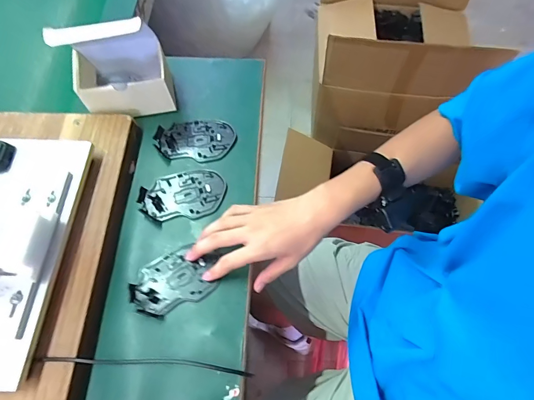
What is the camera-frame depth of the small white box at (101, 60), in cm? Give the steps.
Edge pixels: (44, 42), (159, 42)
Real size across the line of sight ~ 16.4 cm
Size in pixels = 159 - 44 = 115 px
Focal length ~ 340 px
Distance = focal length * real size / size in pixels = 340 * 16.4 / 115 = 48.5 cm
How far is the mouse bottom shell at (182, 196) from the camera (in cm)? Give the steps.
Edge pixels: (136, 202), (226, 191)
Real size across the line of sight ~ 12.8 cm
Size in pixels = sqrt((226 - 136)**2 + (202 - 191)**2) = 91 px
Distance = focal length * real size / size in pixels = 340 * 12.8 / 91 = 47.8 cm
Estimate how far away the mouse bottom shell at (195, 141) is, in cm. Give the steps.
Edge pixels: (152, 139), (237, 139)
Real size across the line of sight ~ 12.9 cm
Size in pixels = 237 - 152 = 85 px
Distance = focal length * real size / size in pixels = 340 * 12.9 / 85 = 51.6 cm
